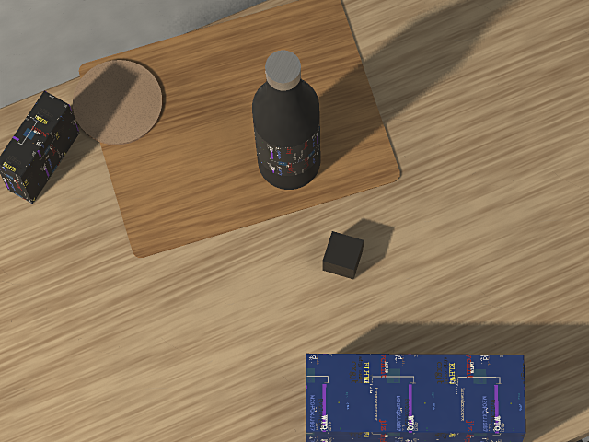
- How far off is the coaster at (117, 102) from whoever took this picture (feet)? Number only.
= 6.3
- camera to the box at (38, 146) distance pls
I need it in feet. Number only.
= 6.0
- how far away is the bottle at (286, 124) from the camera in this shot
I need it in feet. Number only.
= 5.7
